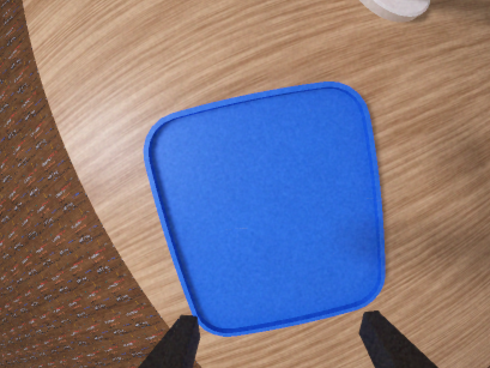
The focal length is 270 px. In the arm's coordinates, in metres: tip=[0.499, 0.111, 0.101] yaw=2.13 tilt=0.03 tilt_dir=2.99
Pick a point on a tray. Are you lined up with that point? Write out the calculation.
Tray: pixel (271, 206)
Spot straight below the gripper: (264, 222)
Offset right in the image ≈ 0.006 m
Offset up in the image ≈ 0.014 m
Image right, in the arm's axes = (cos(yaw), sin(yaw)) = (cos(2.13), sin(2.13)) = (-0.531, 0.848)
Image up, in the arm's axes = (-sin(yaw), cos(yaw)) = (-0.848, -0.531)
Move = offset right × image right + offset up × image up = 0.006 × (-0.531, 0.848) + 0.014 × (-0.848, -0.531) = (-0.015, -0.002) m
New position = tip + move = (0.499, 0.111) + (-0.015, -0.002) = (0.484, 0.109) m
Distance to move = √((-0.015)² + (-0.002)²) = 0.015 m
Lined up (within 0.02 m)? 0.015 < 0.02, so yes
